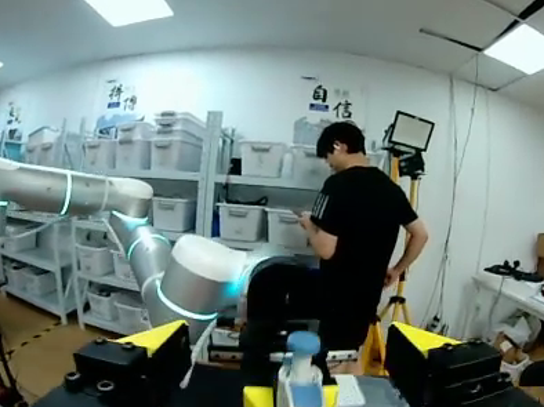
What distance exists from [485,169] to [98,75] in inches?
160.59

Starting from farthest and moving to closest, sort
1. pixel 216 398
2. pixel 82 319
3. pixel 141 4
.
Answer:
1. pixel 82 319
2. pixel 141 4
3. pixel 216 398

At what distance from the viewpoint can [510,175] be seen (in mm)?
2230

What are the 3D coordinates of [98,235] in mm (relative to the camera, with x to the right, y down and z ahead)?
(-1659, 273, 2419)

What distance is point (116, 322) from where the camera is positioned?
204.4 centimetres

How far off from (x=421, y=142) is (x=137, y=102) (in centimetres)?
246.5

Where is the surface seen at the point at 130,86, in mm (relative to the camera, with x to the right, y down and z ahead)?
(-1418, -1184, 2501)

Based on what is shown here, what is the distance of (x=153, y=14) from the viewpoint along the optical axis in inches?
70.97

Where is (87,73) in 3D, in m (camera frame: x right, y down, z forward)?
(-2.070, -1.476, 2.547)

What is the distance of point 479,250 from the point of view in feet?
7.41

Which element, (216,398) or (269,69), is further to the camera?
(269,69)

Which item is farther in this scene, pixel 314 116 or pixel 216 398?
pixel 314 116

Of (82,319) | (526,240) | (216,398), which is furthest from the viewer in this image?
(526,240)

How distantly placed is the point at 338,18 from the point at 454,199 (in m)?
1.84

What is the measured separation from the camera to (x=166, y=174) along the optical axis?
75.00 inches

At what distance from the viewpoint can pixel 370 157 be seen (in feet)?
5.86

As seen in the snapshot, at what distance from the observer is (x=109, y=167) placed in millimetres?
1993

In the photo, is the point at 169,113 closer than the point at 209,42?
Yes

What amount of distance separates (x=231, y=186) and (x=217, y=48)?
1.34 metres

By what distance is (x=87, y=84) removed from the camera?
254.4 cm

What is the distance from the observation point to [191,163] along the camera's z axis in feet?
6.89

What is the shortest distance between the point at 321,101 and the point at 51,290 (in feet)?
10.53

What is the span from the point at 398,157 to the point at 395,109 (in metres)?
0.91
